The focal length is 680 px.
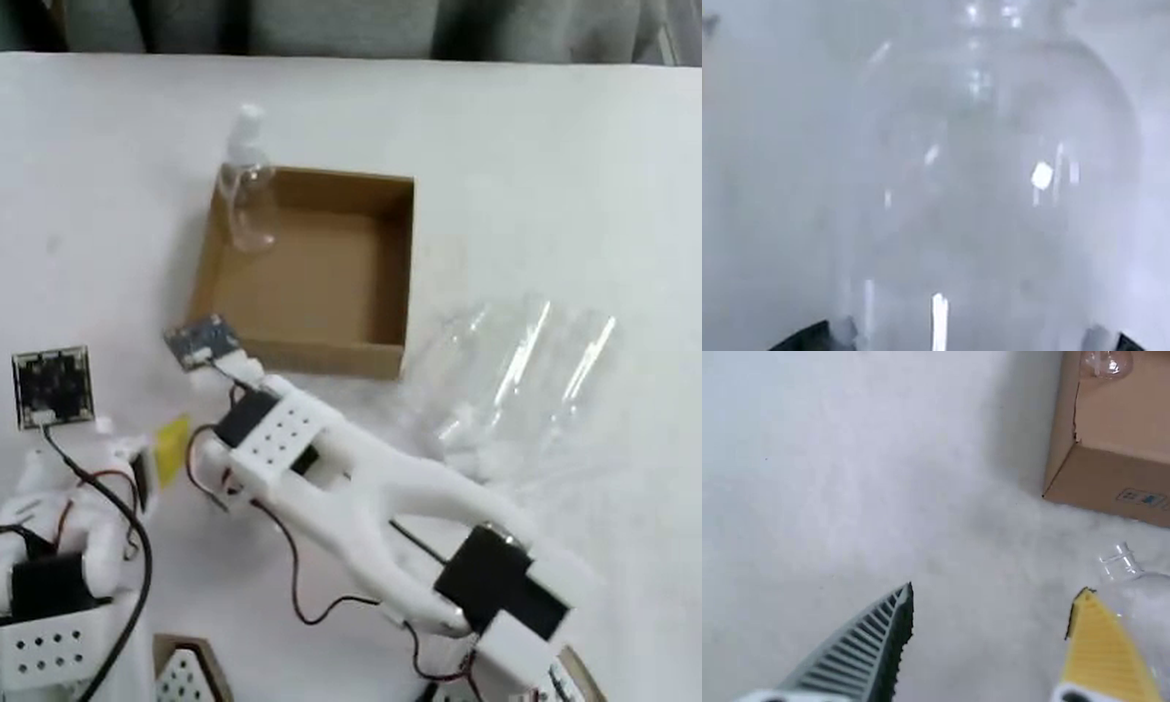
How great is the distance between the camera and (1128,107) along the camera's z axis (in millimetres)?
116

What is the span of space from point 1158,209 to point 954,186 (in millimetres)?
37

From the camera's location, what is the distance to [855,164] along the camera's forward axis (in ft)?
0.386

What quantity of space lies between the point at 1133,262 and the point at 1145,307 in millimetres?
10

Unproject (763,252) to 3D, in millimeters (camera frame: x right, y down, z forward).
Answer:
(-33, 14, 127)

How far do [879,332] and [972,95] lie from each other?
46mm

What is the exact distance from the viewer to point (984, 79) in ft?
0.362

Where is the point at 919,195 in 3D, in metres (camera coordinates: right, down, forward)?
(-0.003, 0.003, 0.115)

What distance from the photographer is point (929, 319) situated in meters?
0.121

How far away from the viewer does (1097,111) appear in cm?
11.3

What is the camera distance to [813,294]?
127mm

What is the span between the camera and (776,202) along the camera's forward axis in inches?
4.90

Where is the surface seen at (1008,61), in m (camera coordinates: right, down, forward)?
(0.011, -0.018, 0.110)

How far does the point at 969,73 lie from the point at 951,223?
25mm

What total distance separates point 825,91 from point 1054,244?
47 millimetres

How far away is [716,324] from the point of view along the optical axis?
0.431 ft

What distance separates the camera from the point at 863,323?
4.84 inches

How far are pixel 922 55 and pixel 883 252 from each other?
0.034 meters
